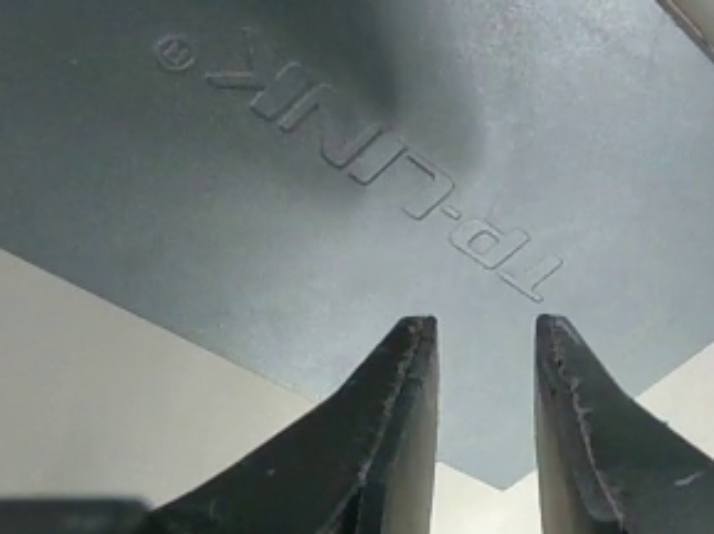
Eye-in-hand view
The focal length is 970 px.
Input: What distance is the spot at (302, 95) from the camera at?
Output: 148 mm
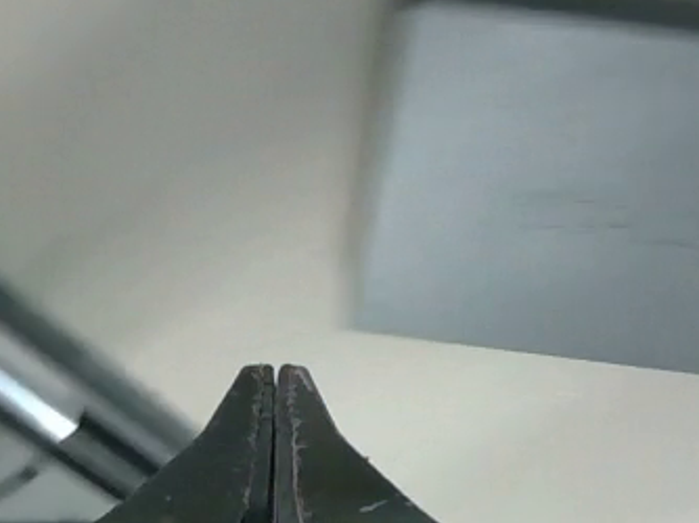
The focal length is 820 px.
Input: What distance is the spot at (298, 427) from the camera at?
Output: 112 mm
